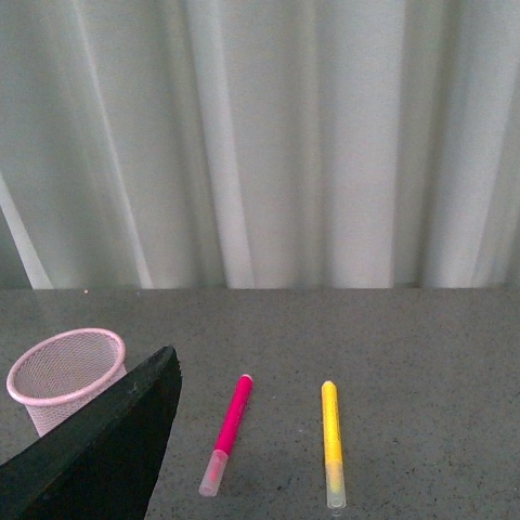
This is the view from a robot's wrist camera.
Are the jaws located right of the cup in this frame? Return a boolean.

True

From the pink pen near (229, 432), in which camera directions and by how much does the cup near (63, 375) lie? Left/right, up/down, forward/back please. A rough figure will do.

0.14 m to the left, then 0.06 m up, then 0.03 m back.

